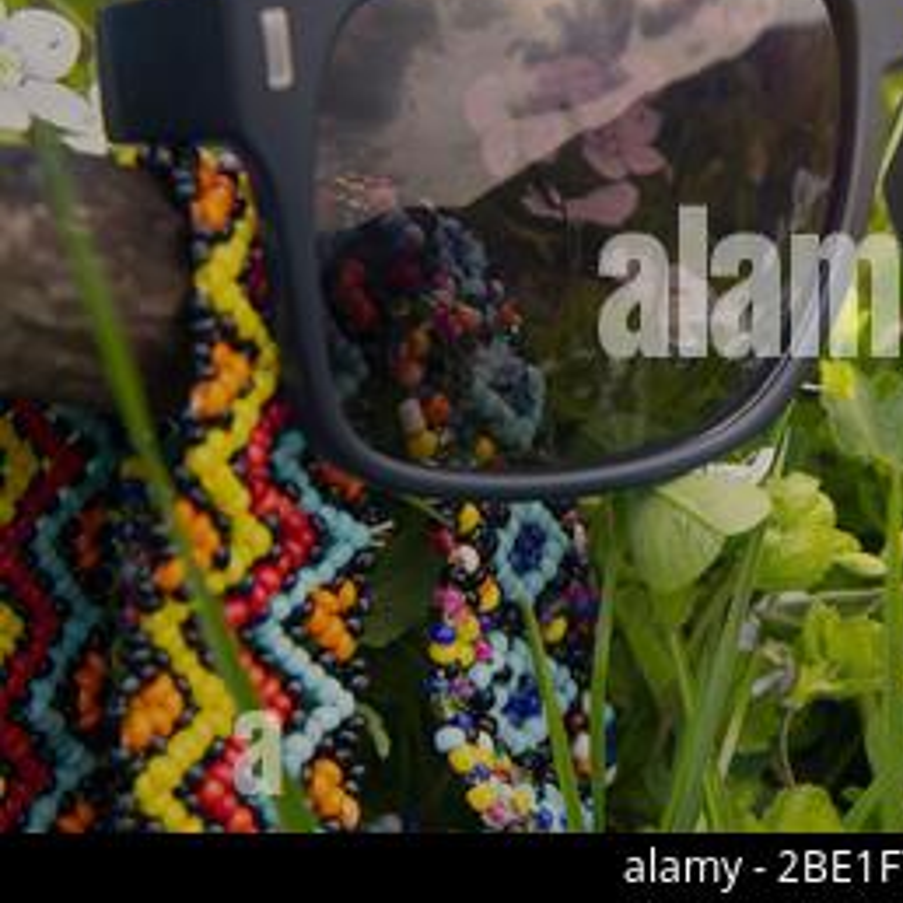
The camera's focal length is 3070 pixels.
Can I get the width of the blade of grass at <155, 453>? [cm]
0.3 cm

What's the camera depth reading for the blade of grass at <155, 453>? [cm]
30.3 cm

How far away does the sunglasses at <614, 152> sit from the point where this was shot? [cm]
34.4 cm

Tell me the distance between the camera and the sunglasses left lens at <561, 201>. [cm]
33.9 cm

